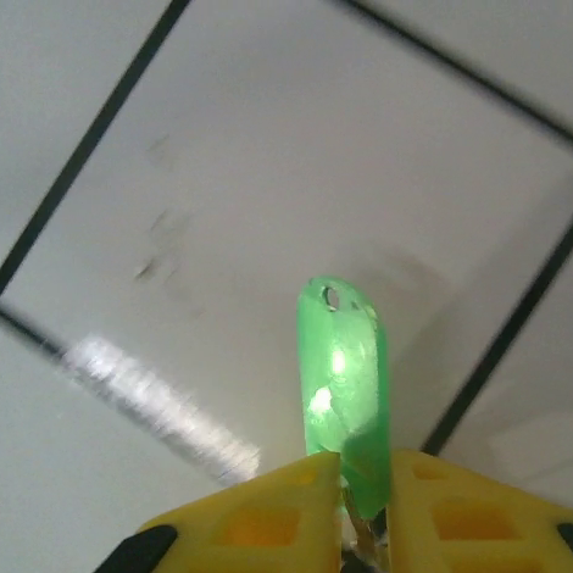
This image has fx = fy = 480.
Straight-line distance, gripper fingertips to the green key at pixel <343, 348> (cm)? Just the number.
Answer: 2.6
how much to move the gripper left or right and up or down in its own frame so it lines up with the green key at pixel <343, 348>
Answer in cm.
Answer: 0.4 to the left, 2.5 up
